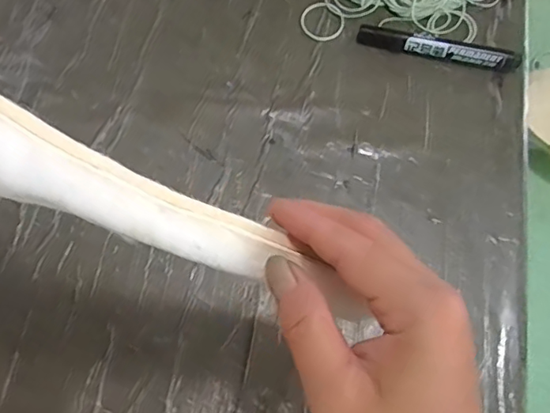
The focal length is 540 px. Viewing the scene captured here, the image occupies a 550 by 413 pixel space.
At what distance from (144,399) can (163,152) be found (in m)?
0.197

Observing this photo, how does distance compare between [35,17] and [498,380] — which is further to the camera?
[35,17]

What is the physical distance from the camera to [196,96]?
48.0 cm

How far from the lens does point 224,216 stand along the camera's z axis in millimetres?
233

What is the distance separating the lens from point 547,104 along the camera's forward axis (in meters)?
0.513

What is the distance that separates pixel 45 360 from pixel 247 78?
11.17 inches

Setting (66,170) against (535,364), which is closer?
(66,170)

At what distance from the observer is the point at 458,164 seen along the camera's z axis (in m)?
0.453

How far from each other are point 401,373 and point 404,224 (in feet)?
0.832

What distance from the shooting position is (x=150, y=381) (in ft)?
1.280

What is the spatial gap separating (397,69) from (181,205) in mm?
327

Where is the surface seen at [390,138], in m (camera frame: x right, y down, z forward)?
(0.099, -0.058, 0.466)

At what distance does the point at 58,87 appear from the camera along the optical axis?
480 mm

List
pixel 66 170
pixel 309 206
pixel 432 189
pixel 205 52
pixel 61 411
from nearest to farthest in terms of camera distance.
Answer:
pixel 66 170
pixel 309 206
pixel 61 411
pixel 432 189
pixel 205 52

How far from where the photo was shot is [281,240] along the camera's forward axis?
243mm

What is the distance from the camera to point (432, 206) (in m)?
0.442

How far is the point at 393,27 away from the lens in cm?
49.8

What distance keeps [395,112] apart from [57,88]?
11.75 inches

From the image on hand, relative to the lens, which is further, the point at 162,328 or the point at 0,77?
the point at 0,77

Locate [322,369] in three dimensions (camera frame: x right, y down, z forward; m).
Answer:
(0.018, 0.062, 0.207)

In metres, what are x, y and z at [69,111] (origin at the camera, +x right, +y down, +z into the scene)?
(-0.178, -0.082, 0.471)

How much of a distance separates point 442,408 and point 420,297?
0.131 feet

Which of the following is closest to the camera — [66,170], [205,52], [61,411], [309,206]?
[66,170]
